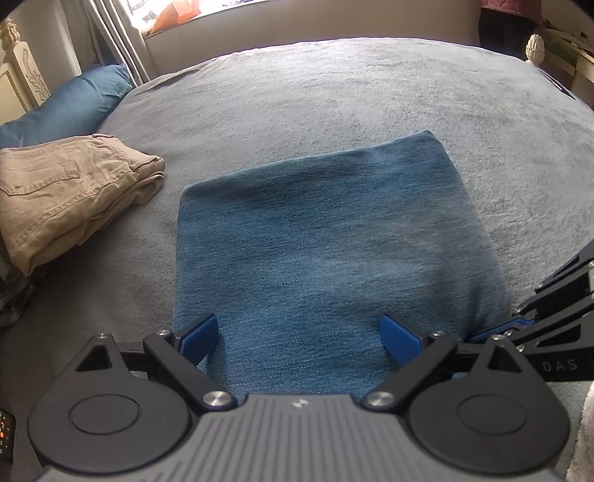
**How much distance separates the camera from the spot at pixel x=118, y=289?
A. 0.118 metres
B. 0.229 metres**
B. 0.229 metres

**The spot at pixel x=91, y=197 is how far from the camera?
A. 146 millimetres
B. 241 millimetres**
B. 241 millimetres

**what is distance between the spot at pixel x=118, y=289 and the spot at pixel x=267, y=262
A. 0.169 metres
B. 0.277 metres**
A. 0.169 metres

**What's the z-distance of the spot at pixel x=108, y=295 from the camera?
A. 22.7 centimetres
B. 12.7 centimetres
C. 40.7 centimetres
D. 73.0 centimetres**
A. 22.7 centimetres

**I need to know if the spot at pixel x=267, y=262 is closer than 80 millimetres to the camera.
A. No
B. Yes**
A. No

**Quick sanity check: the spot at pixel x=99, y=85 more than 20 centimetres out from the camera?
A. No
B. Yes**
B. Yes

